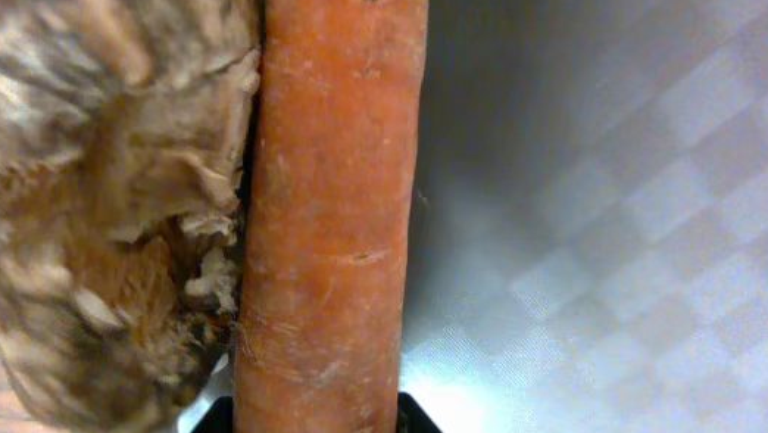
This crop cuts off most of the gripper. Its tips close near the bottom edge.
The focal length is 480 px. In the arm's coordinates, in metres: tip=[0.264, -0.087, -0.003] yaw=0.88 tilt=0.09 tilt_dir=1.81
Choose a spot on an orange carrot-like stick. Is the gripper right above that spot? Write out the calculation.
Orange carrot-like stick: at (345, 52)
Where the gripper would land: (312, 420)
Gap right in the image ≈ 0.004 m
Gap up in the image ≈ 0.068 m
Image right, in the arm's axes = (cos(yaw), sin(yaw)) = (cos(0.88), sin(0.88)) = (0.637, 0.771)
Image up, in the arm's axes = (-sin(yaw), cos(yaw)) = (-0.771, 0.637)
Move = gap right * image right + gap up * image up = 0.004 * (0.637, 0.771) + 0.068 * (-0.771, 0.637) = (-0.050, 0.046) m
New position = tip + move = (0.264, -0.087) + (-0.050, 0.046) = (0.214, -0.041) m
Distance to move = sqrt((-0.050)^2 + 0.046^2) = 0.068 m
Lined up (within 0.02 m)? 0.068 >= 0.02, so no
